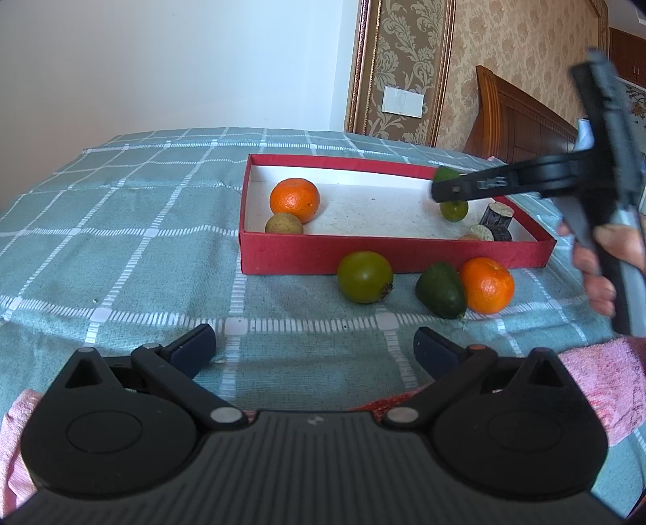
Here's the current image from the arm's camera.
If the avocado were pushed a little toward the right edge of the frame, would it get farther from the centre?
yes
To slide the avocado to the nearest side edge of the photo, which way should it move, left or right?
right
